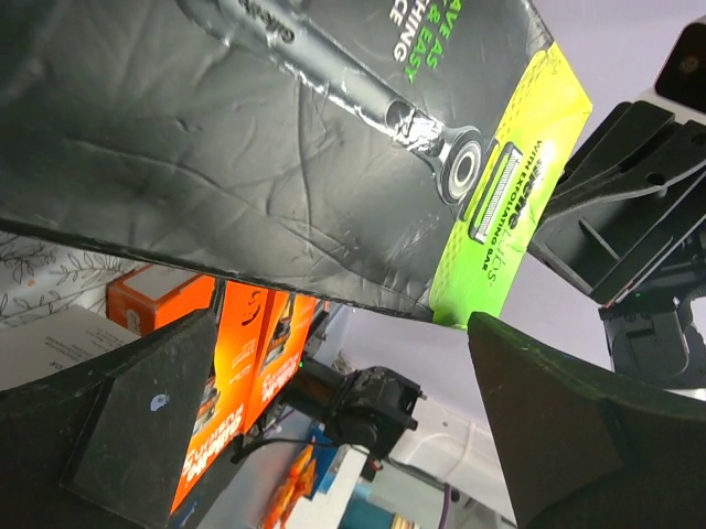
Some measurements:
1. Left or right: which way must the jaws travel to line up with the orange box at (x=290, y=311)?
Left
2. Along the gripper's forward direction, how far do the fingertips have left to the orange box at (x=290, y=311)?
11.1 cm
